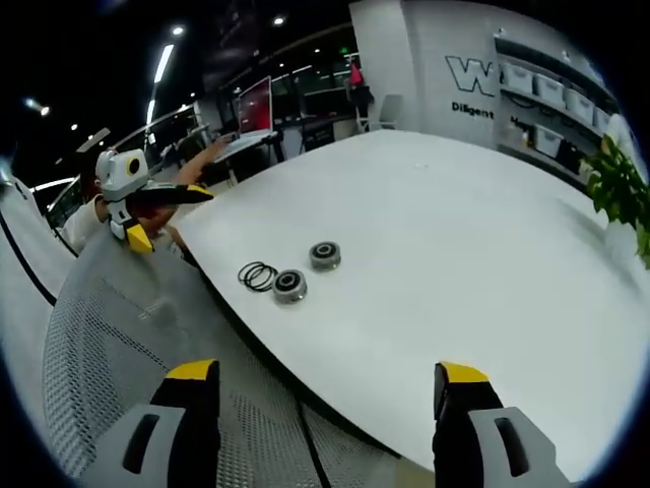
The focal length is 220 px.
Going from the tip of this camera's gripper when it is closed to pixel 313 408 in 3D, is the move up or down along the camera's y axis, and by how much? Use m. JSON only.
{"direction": "down", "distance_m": 0.076}

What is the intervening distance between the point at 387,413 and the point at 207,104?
16.182 feet

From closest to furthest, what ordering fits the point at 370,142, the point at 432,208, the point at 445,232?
the point at 445,232
the point at 432,208
the point at 370,142

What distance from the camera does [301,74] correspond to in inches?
99.77

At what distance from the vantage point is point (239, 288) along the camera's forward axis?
278 mm

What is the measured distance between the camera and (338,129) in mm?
2181

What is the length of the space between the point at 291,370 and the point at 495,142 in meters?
2.549

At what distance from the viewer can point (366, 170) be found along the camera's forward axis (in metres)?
0.541

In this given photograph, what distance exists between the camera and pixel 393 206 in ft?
1.243

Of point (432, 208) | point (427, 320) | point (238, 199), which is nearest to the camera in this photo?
point (427, 320)

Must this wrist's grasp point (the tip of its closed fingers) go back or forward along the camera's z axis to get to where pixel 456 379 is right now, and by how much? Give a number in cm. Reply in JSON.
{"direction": "back", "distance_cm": 5.0}

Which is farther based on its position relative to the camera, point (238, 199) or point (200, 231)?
point (238, 199)

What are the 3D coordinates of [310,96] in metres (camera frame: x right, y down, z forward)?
(-0.267, -2.511, 2.617)

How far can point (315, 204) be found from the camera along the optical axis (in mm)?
422

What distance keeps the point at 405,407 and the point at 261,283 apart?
0.227m

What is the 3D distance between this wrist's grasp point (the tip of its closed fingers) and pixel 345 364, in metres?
0.070

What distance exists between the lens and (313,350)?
0.654 feet

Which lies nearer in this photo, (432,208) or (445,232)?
(445,232)

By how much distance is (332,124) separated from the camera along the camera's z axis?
6.897 feet

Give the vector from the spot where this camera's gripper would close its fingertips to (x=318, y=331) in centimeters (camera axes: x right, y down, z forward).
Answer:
(-1.4, 1.5, 8.9)

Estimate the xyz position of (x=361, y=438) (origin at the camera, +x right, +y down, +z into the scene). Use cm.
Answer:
(2.8, 15.1, 13.1)

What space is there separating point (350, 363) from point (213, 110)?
486.4 cm

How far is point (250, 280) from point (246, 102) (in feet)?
2.893

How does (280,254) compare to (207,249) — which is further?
(207,249)

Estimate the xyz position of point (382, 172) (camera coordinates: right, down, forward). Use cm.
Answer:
(14.4, -22.7, 52.0)

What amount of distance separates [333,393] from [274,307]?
0.407 ft

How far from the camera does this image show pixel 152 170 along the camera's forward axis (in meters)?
2.624
